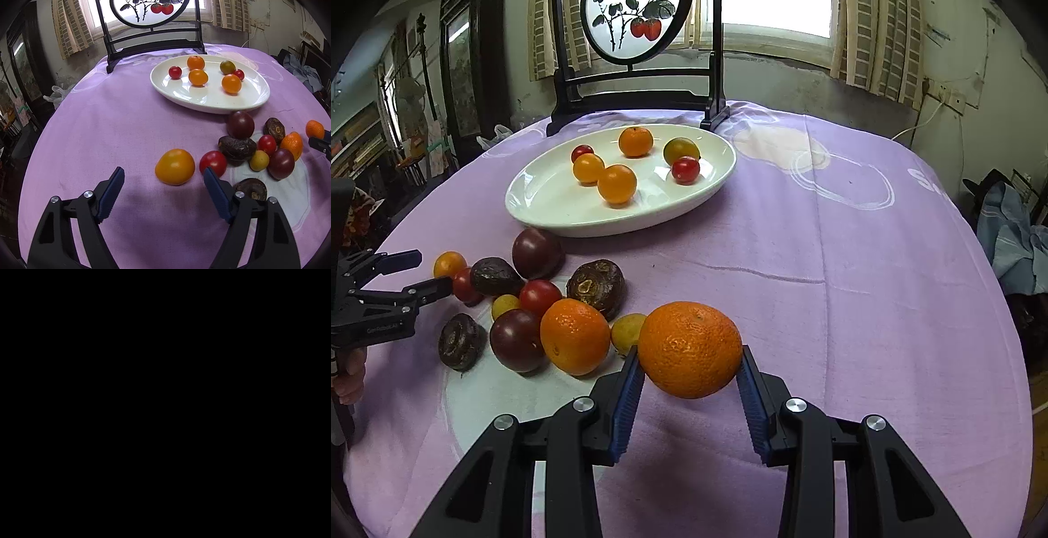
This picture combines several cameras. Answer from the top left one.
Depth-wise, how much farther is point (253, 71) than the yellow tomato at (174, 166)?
about 4.2 inches
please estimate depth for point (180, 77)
about 10.6 inches
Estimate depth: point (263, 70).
about 11.3 inches
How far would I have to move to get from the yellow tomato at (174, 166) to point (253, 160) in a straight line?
about 3.7 inches
